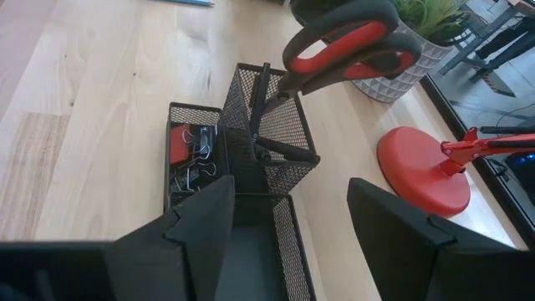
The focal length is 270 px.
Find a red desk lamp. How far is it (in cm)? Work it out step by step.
Position in the image: (422, 170)
Edge pixels: (456, 142), (456, 214)
Apparent size = 214 - 142 = 72 px
True size ≈ 9.7 cm
Distance from the camera = focal length * true size / apparent size = 270 * 9.7 / 72 = 36.4 cm
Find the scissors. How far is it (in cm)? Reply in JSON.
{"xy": [372, 53], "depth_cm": 15.4}
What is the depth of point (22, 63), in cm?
26.7
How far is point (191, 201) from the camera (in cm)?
8.1
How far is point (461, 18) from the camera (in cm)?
39.5
